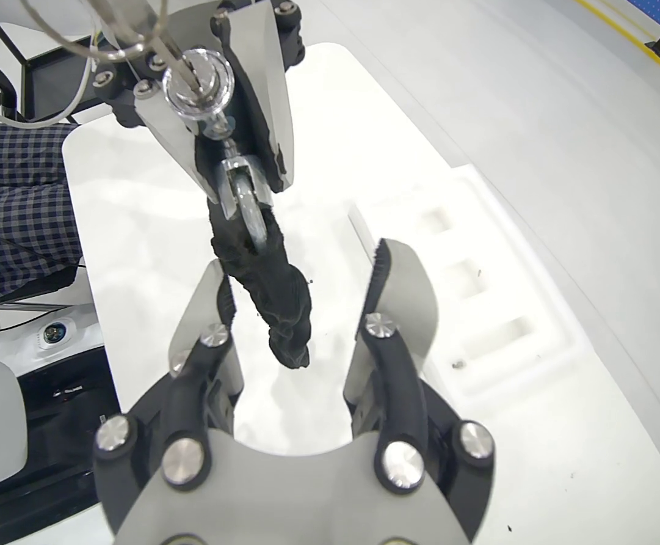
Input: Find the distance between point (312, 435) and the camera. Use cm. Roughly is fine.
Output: 36 cm.
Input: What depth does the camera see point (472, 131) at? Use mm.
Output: 1307 mm.
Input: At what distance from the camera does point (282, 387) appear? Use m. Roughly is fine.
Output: 0.37 m.
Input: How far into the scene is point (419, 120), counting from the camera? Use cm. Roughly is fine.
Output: 130 cm.
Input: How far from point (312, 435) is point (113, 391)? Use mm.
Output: 584 mm.
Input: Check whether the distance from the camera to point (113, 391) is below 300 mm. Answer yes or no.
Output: No.
